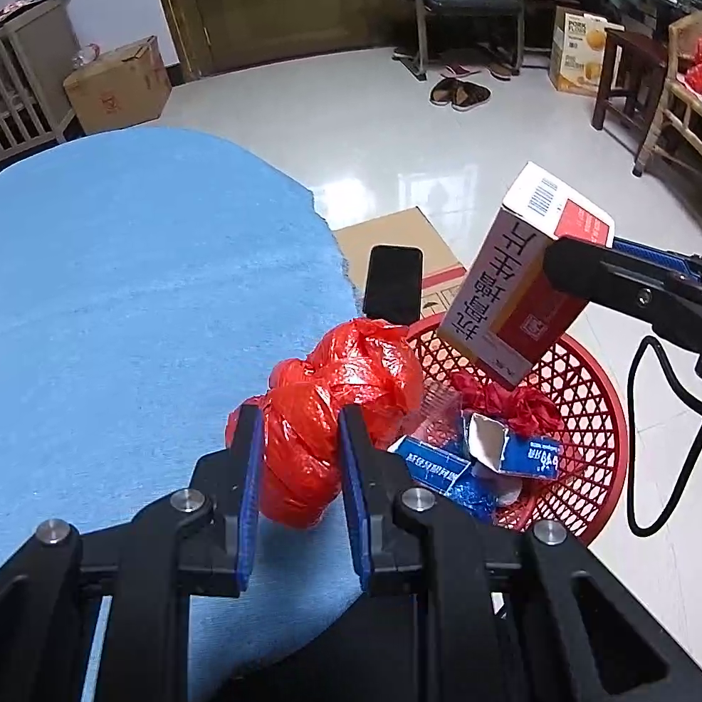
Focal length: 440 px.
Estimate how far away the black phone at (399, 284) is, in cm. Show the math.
Actual size ≈ 7.5 cm
Edges: (366, 283), (421, 286)
Apparent size = sqrt((421 - 366)^2 + (286 - 283)^2) = 55 px
Distance from the camera = focal length * actual size / apparent size = 440 * 7.5 / 55 = 60.0 cm
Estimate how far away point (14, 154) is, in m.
1.850
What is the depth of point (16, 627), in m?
0.046
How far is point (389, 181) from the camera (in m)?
1.456
